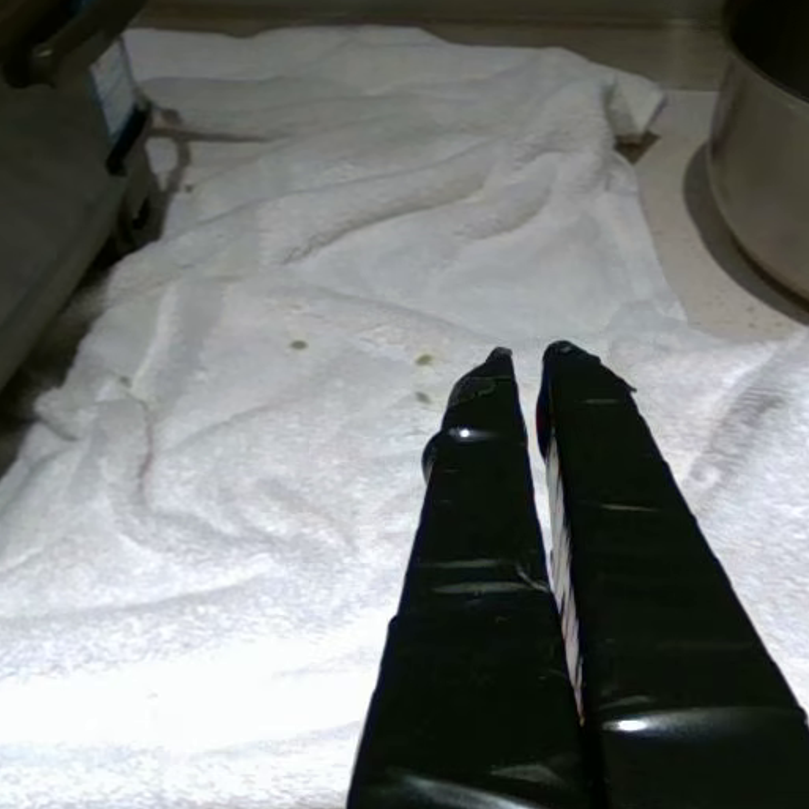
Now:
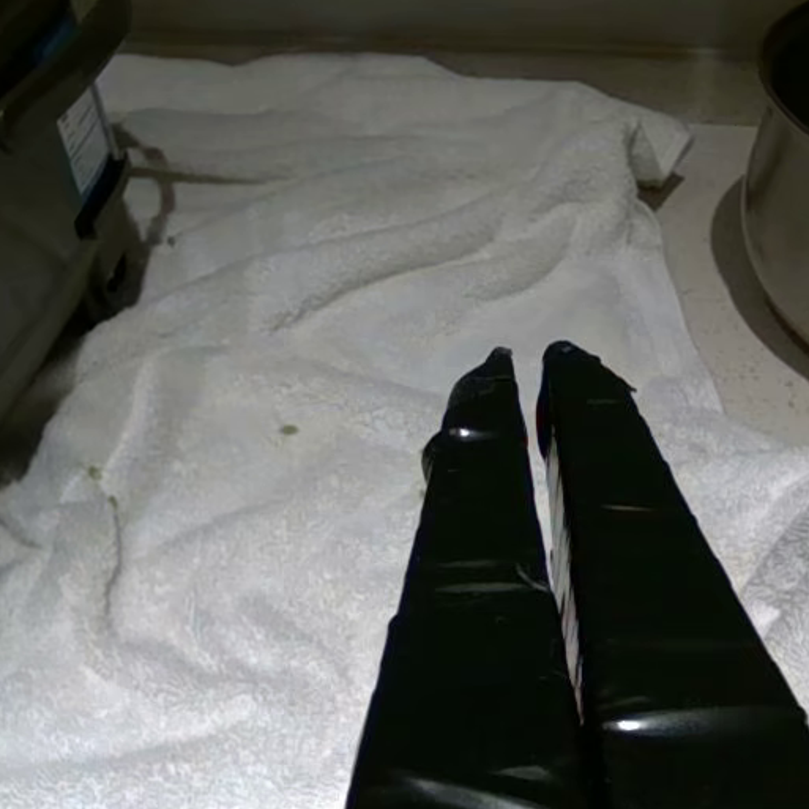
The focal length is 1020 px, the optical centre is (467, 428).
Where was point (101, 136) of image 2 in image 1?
[128, 87]
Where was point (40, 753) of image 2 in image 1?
[85, 602]
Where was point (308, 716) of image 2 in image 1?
[319, 573]
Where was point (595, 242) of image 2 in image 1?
[576, 187]
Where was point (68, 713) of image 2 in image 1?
[109, 571]
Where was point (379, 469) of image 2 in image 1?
[380, 375]
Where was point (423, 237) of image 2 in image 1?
[419, 183]
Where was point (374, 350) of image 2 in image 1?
[375, 280]
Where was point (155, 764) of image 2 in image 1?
[186, 608]
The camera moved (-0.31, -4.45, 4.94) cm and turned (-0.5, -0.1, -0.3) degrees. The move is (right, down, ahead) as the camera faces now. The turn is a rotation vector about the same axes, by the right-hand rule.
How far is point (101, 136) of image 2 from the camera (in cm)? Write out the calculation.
Match in image 1: (128, 87)
Lens distortion: small
With the camera's turn undone = (128, 87) rotated by (0.5, 0.1, 0.3) degrees = (131, 76)
Disparity in y = 76 − 136 = -60 px
Pixels from centre = 76 − 428 = -352 px
Depth = (focal length × move down − pixels from centre × move ahead) / disparity = (1020 × (-4.45) − (-352) × 4.94) / (-60) = (-4539 − (-1738.88)) / (-60) = -2800.12 / (-60) = 46.7 cm
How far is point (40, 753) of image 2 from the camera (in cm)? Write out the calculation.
Match in image 1: (85, 602)
Lens distortion: small
With the camera's turn undone = (85, 602) rotated by (0.5, 0.1, 0.3) degrees = (87, 591)
Disparity in y = 591 − 753 = -162 px
Pixels from centre = 591 − 428 = 163 px
Depth = (focal length × move down − pixels from centre × move ahead) / disparity = (1020 × (-4.45) − 163 × 4.94) / (-162) = (-4539 − 805.22) / (-162) = -5344.22 / (-162) = 33.0 cm
